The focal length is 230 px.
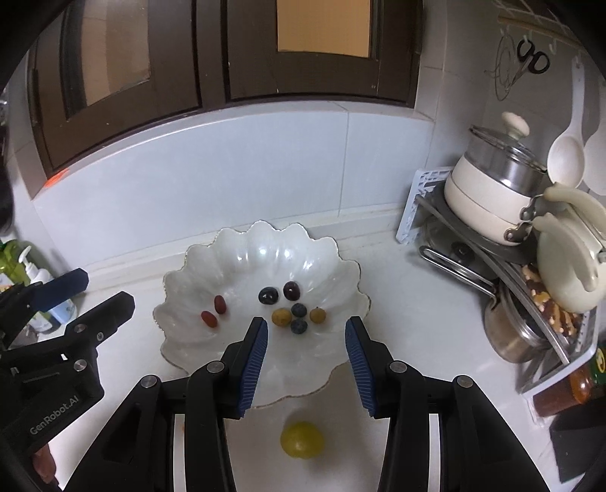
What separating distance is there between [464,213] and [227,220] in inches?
14.99

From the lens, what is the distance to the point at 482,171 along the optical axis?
0.245 meters

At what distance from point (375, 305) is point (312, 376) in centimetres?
16.8

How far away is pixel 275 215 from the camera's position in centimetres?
40.0

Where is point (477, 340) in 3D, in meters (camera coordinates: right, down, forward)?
(0.287, 0.136, 0.299)

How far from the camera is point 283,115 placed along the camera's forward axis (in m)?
0.280

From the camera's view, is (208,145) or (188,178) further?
(188,178)

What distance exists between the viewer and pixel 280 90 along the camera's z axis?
0.302 meters

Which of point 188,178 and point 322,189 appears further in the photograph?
point 322,189

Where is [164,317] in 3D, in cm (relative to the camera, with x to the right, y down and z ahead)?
(-19.0, 7.7, 26.3)

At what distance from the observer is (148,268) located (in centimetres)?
36.8

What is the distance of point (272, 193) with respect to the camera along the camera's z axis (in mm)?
367

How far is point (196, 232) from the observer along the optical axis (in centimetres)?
37.3

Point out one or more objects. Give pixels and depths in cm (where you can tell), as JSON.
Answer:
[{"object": "yellow-green round fruit", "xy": [302, 440], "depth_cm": 18.7}, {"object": "white scalloped glass bowl", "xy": [341, 273]}]

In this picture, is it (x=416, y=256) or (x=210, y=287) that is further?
(x=416, y=256)

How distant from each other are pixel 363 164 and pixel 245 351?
371mm

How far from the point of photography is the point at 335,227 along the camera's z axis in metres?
0.438

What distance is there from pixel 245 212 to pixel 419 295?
330mm
